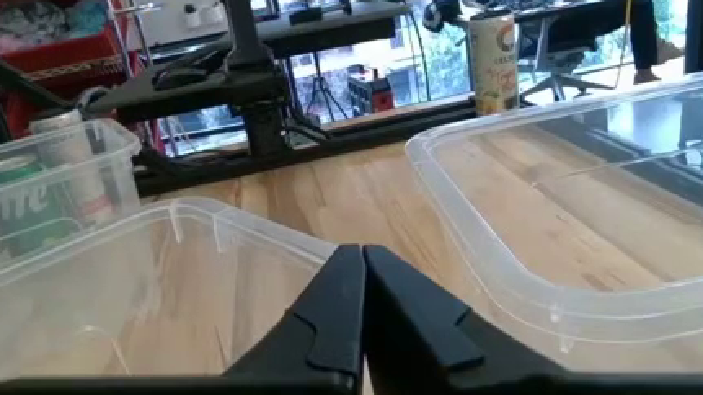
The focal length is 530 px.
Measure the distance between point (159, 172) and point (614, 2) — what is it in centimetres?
246.5

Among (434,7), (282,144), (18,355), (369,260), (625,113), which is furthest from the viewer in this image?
(434,7)

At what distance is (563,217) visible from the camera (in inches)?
19.49

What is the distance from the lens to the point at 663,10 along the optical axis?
2890 mm

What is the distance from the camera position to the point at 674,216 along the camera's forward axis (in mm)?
463

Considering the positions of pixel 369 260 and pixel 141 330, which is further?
pixel 141 330

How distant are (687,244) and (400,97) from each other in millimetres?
2882

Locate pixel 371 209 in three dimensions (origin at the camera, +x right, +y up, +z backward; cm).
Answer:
(2.0, -1.3, -57.7)

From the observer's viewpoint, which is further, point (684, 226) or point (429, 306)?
point (684, 226)

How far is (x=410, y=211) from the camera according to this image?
55.7cm

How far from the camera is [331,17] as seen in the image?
4.067ft

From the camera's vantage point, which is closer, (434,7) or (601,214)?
(601,214)

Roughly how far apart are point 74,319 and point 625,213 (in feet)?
1.597

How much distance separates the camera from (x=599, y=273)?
40.9 cm

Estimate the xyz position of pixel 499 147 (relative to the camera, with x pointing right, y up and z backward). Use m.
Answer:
(0.187, 0.064, -0.685)

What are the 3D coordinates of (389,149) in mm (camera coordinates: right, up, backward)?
(52, 69, -756)

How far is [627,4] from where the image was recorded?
8.367 feet

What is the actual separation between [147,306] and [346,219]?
0.216 meters

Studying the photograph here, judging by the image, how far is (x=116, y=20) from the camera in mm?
2275

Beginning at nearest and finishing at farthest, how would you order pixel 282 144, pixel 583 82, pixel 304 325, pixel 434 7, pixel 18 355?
pixel 304 325 → pixel 18 355 → pixel 282 144 → pixel 434 7 → pixel 583 82

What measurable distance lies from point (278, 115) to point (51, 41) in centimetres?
194.9

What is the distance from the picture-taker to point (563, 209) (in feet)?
1.666

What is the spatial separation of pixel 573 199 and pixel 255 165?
427mm
